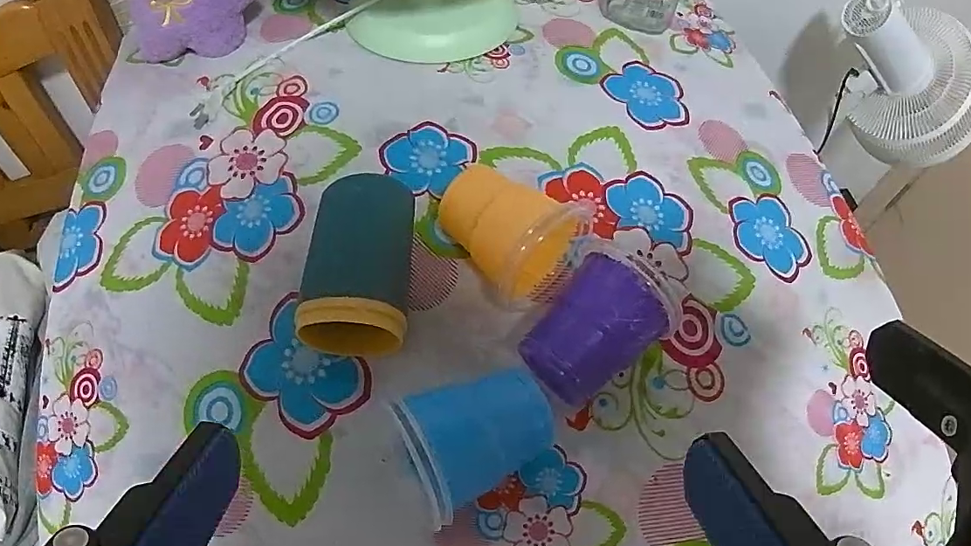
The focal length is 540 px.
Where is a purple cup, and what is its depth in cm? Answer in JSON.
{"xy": [597, 333], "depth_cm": 28.7}
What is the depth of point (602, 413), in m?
0.322
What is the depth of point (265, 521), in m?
0.281
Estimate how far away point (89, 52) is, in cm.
46.6
